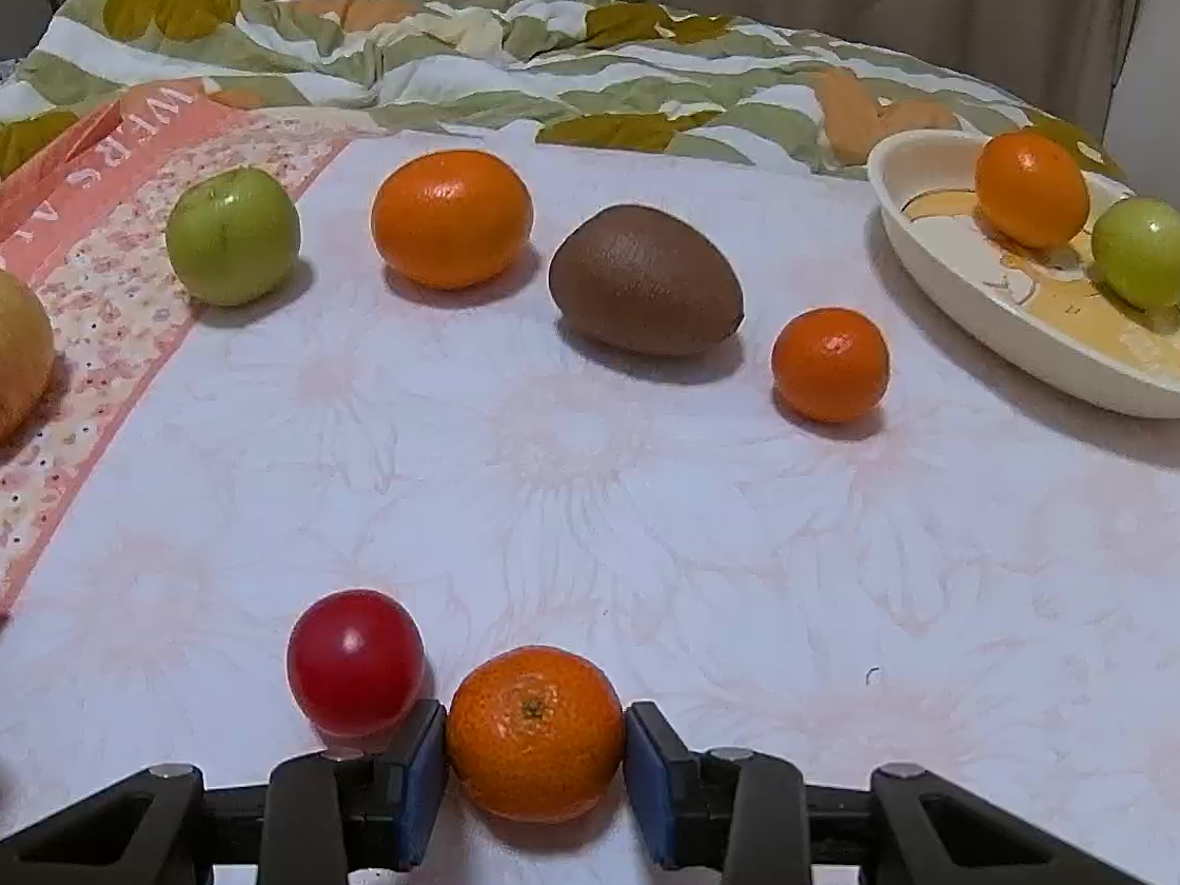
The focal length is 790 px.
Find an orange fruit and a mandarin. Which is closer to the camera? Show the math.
Orange fruit: at (1029, 189), depth: about 27.4 cm
Mandarin: at (534, 732), depth: about 12.8 cm
Compare the depths: 12.8 < 27.4
Answer: mandarin
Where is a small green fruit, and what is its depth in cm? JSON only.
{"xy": [1143, 252], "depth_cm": 25.0}
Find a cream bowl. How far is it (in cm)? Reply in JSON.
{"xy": [1078, 371], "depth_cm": 21.6}
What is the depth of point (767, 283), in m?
0.281
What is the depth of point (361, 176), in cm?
34.3
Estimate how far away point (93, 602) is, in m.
0.199
